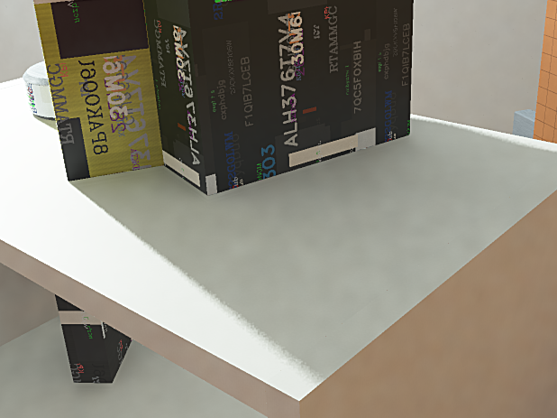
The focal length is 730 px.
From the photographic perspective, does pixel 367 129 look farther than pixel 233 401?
No

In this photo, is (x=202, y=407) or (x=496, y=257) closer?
(x=496, y=257)

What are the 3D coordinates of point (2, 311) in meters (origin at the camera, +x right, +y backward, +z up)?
(-0.283, -0.754, -0.105)

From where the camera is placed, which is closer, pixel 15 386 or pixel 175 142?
pixel 175 142

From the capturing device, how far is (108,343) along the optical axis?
27.11 inches

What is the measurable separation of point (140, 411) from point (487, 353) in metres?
0.362

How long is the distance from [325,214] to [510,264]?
0.106m

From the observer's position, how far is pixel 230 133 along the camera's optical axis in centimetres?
44.1

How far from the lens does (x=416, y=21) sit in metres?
2.824

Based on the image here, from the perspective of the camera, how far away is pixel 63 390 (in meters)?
0.694

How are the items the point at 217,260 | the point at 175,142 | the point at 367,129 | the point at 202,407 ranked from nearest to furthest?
the point at 217,260 < the point at 175,142 < the point at 367,129 < the point at 202,407

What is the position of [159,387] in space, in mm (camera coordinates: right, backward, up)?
(-111, -690, -167)

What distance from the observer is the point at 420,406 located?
14.24 inches

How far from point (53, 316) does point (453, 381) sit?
53.9 cm

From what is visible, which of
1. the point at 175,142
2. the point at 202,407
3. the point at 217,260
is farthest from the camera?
the point at 202,407

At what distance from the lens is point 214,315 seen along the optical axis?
0.331 meters

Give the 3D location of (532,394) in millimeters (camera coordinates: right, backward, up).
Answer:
(172, -497, -125)

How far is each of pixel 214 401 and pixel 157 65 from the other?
33.9cm

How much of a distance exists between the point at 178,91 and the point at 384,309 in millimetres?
194

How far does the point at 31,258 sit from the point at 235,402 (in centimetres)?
32.5

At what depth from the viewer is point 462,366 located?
39.0 centimetres

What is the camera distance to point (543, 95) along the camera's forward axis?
113.3 cm

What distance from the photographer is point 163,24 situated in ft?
1.418
